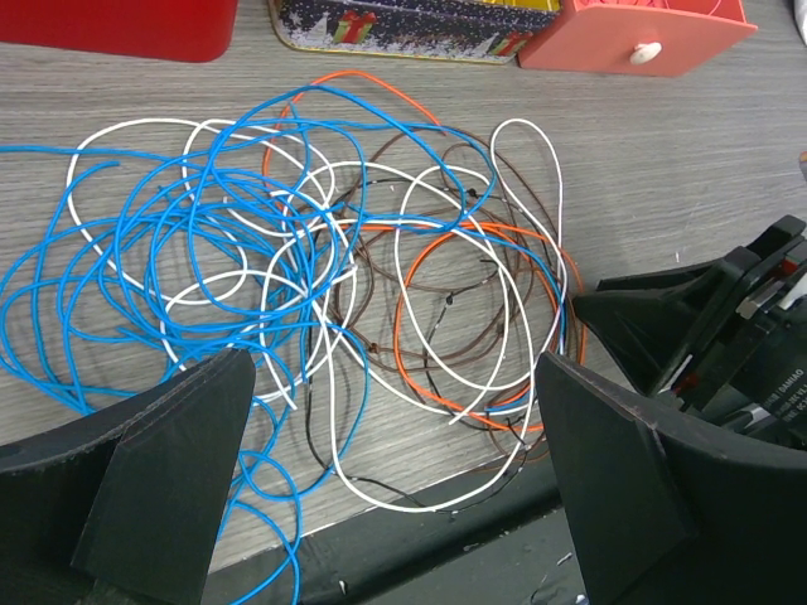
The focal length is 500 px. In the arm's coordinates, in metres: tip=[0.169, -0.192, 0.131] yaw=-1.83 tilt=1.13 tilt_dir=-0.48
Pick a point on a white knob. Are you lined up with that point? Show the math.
White knob: pixel (646, 53)
Spot straight below the gripper: (308, 381)
Gap right in the picture ≈ 0.232 m
Gap up in the picture ≈ 0.240 m
Picture right, in the arm's axes = (cos(yaw), sin(yaw)) = (cos(-1.83), sin(-1.83)) = (-0.256, -0.967)
Picture up, in the arm's axes = (-sin(yaw), cos(yaw)) = (0.967, -0.256)
Move = gap right × picture right + gap up × picture up = 0.232 × (-0.256, -0.967) + 0.240 × (0.967, -0.256) = (0.173, -0.286) m
Target = tip + move = (0.169, -0.192) + (0.173, -0.286) = (0.342, -0.478) m
Length of the move = √(0.173² + (-0.286)²) = 0.334 m
Lined up (within 0.02 m)? 0.334 ≥ 0.02, so no
